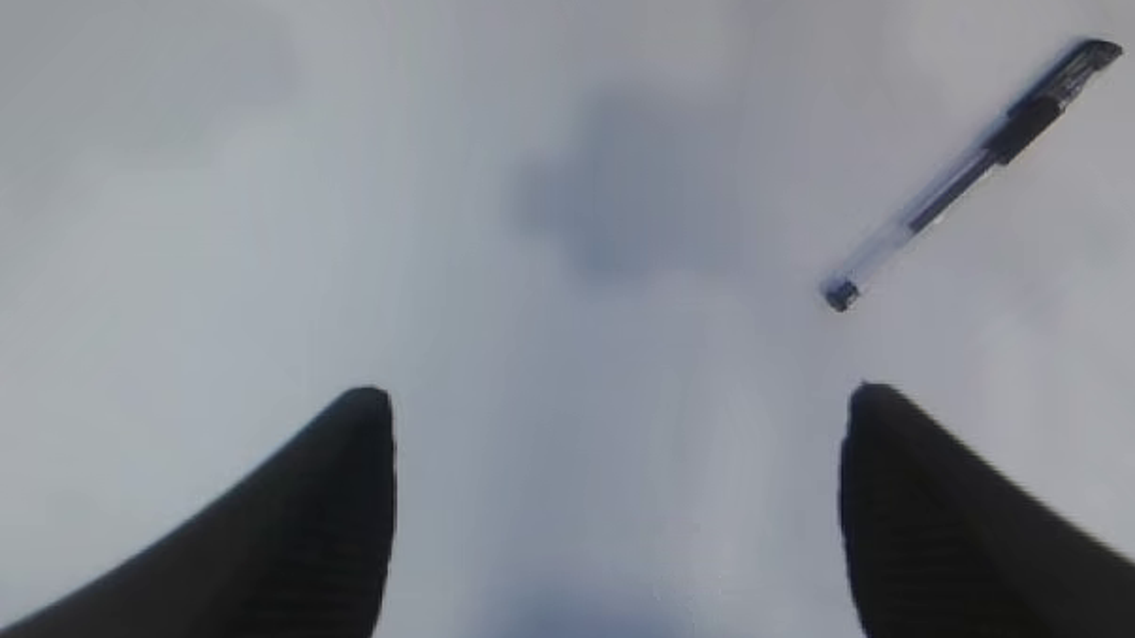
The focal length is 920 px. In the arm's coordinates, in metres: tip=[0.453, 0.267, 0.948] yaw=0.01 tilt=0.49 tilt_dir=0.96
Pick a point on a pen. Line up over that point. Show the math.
Pen: at (1094, 55)
Where the gripper would land: (445, 322)
Offset right in the picture ≈ 0.239 m
Offset up in the picture ≈ 0.096 m
Picture right, in the arm's axes = (cos(yaw), sin(yaw)) = (cos(0.01), sin(0.01)) = (1.000, 0.010)
Picture up, in the arm's axes = (-sin(yaw), cos(yaw)) = (-0.010, 1.000)
Move = offset right × picture right + offset up × picture up = 0.239 × (1.000, 0.010) + 0.096 × (-0.010, 1.000) = (0.238, 0.098) m
New position = tip + move = (0.453, 0.267) + (0.238, 0.098) = (0.691, 0.365) m
Distance to move = √(0.238² + 0.098²) = 0.257 m
Lined up to begin with (within 0.02 m)? 0.257 ≥ 0.02, so no
